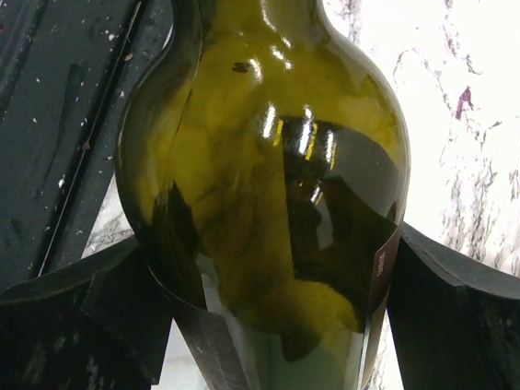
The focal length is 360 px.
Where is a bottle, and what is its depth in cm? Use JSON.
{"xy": [262, 155], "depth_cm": 6.5}
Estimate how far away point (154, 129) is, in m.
0.068
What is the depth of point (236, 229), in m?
0.068
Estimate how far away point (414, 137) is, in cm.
25.9
